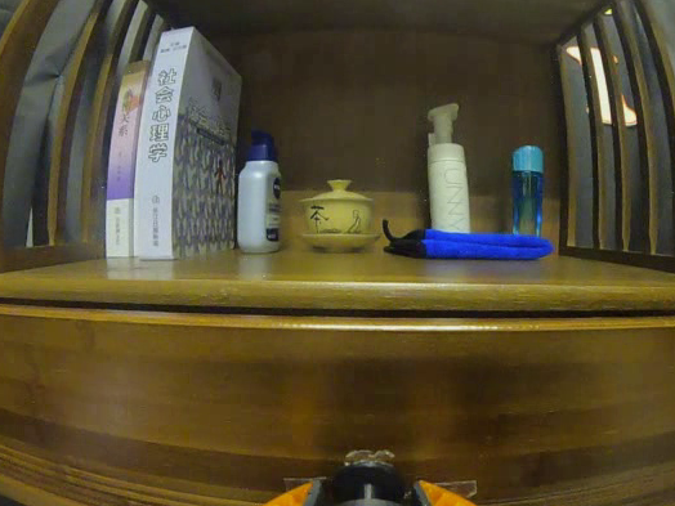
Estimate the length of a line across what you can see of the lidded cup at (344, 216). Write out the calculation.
Physical span ~ 6.9 cm
Opposite edges: (304, 216), (374, 216)
Span in pixels = 374 - 304 = 70 px
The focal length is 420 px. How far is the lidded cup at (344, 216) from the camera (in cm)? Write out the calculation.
Distance from the camera = focal length * physical span / span in pixels = 420 * 6.9 / 70 = 41.4 cm
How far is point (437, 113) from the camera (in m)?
0.42
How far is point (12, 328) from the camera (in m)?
0.16
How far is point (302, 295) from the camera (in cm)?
17.9
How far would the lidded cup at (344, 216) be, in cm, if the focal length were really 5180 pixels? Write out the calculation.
Distance from the camera = focal length * physical span / span in pixels = 5180 * 6.9 / 70 = 510.6 cm
